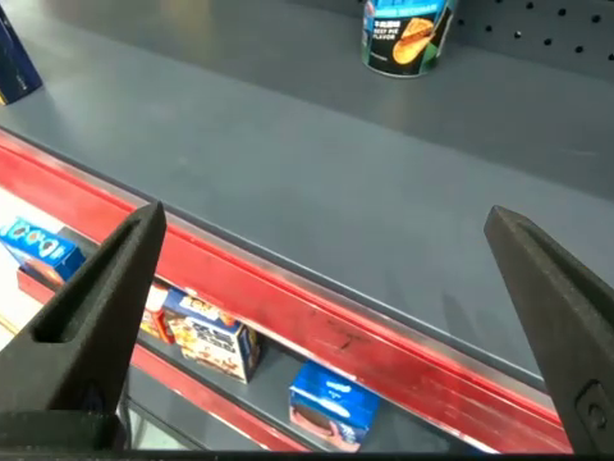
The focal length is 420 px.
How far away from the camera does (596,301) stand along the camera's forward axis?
8.8 cm

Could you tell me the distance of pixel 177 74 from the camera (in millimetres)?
369

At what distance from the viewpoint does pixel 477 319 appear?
23.0 centimetres

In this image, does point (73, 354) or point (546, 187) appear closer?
point (73, 354)

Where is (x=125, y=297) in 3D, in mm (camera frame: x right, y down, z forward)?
(-41, 15, 93)

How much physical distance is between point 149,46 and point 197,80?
7.7 centimetres

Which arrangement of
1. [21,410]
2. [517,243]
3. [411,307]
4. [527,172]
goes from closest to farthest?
[21,410] → [517,243] → [411,307] → [527,172]

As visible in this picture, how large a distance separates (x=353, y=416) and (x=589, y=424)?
413mm

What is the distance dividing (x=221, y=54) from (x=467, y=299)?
305 millimetres

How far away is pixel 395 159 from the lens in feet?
1.023

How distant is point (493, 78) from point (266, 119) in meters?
0.205

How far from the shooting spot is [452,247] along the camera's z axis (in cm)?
26.8

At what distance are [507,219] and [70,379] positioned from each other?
10.8 cm

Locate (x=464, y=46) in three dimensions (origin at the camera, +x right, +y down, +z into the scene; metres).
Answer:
(0.151, -0.175, 0.398)

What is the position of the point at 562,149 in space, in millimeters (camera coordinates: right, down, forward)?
(196, -62, 322)

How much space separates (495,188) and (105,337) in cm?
28.2

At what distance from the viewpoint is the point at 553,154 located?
0.319 m

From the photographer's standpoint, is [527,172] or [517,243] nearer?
[517,243]

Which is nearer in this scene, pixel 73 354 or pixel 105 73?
pixel 73 354

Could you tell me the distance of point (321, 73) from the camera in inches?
14.57

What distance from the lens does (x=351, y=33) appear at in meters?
0.410

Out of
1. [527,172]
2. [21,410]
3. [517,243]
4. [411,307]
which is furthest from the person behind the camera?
[527,172]

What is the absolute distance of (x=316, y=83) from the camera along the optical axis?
0.361 metres
